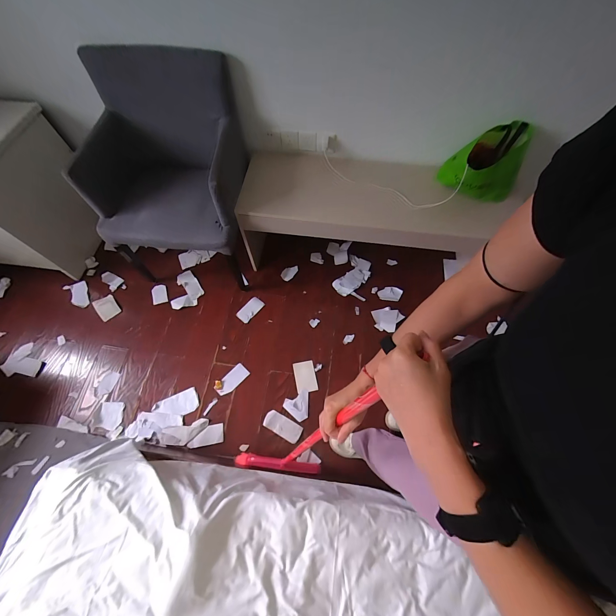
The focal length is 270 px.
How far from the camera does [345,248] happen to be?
1659 millimetres

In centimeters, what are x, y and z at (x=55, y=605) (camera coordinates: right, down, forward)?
(-61.0, 71.7, 65.3)

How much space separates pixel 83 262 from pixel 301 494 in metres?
1.718

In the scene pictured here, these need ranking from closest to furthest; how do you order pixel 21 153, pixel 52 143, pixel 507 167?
pixel 507 167 → pixel 21 153 → pixel 52 143

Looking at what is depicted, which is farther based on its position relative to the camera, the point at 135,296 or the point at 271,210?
the point at 135,296

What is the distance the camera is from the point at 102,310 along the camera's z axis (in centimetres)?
149.5

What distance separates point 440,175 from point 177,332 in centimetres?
145.7

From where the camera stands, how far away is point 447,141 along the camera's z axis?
42.37 inches

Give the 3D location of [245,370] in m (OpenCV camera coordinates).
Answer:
(-0.311, 0.313, 1.352)

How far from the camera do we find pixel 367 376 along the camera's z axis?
0.488 metres

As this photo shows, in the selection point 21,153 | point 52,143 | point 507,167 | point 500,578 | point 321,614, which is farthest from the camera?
point 52,143

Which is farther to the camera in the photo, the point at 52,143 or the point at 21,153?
the point at 52,143

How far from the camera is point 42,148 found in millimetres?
1300

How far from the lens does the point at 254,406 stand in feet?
4.233

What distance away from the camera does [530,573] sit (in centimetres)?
21.7

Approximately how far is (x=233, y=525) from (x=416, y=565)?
48.5 cm

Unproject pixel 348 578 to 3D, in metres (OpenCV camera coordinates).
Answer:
(0.101, 0.672, 0.673)

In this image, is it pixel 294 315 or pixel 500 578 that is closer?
pixel 500 578

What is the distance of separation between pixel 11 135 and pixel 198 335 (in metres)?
1.160

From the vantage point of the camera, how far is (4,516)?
109.3 centimetres

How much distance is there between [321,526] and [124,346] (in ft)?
4.152

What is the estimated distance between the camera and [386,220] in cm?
110.2

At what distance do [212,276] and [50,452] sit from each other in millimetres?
1077
